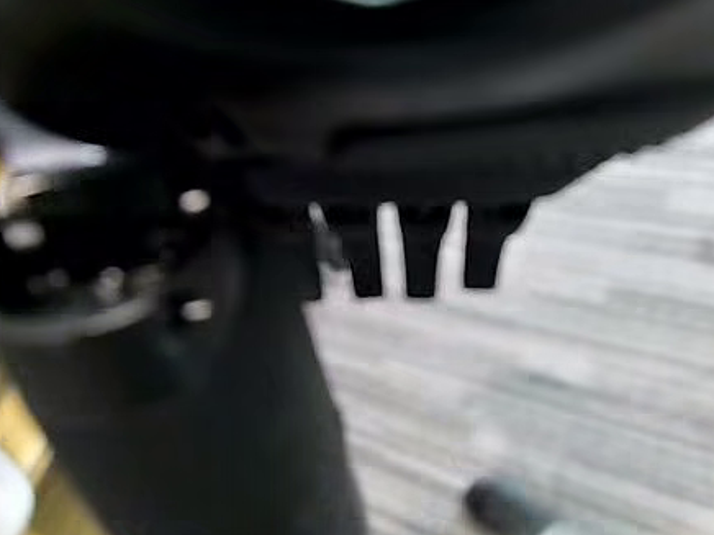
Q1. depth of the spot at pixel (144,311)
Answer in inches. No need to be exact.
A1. 3 in

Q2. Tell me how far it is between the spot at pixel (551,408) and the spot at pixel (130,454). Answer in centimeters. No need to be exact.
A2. 53 cm

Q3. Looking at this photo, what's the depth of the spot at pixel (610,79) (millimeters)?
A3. 51 mm

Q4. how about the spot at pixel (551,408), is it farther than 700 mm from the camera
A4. no

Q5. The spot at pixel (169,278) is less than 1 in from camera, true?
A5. no

